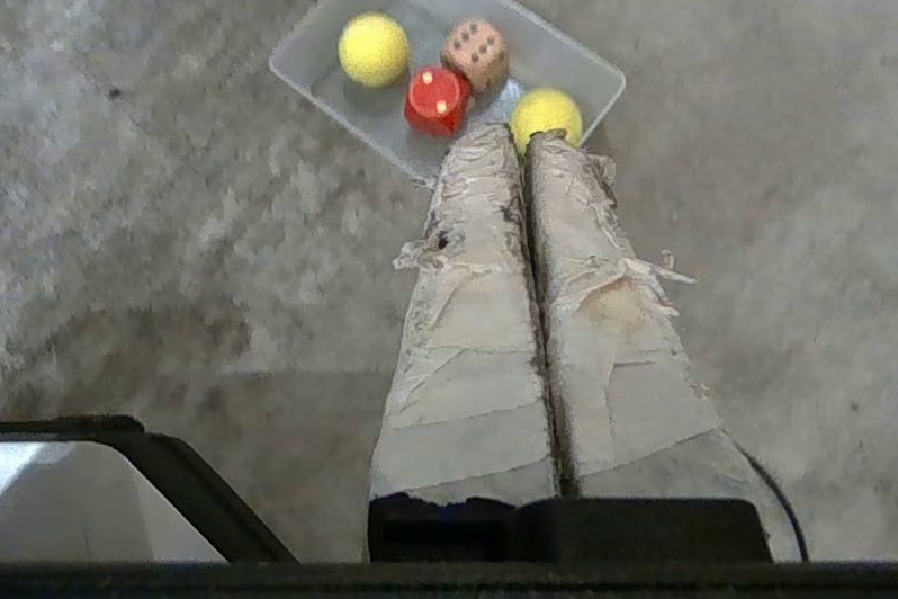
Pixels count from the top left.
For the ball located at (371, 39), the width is 66 millimeters.
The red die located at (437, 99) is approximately 54 millimeters in width.
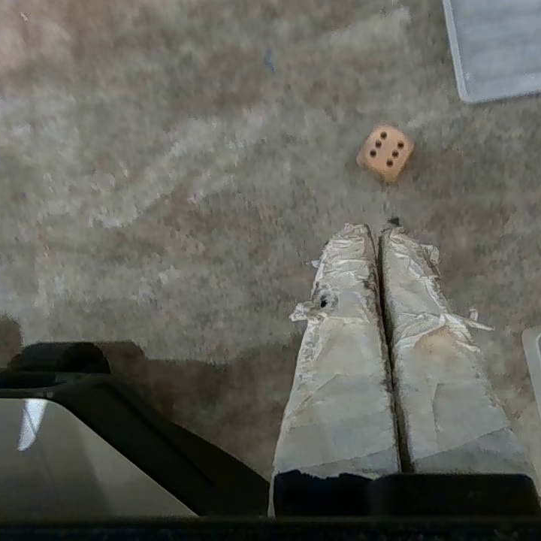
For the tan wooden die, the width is 48 millimeters.
